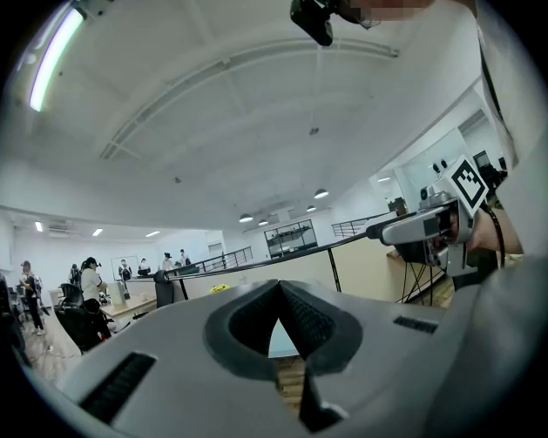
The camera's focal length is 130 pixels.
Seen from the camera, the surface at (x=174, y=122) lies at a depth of six feet.
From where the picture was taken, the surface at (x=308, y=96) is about six feet away.
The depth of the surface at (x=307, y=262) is four feet.
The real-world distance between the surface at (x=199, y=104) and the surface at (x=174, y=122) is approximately two feet.
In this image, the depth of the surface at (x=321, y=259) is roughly four feet.
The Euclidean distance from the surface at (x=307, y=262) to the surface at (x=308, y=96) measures nine feet.
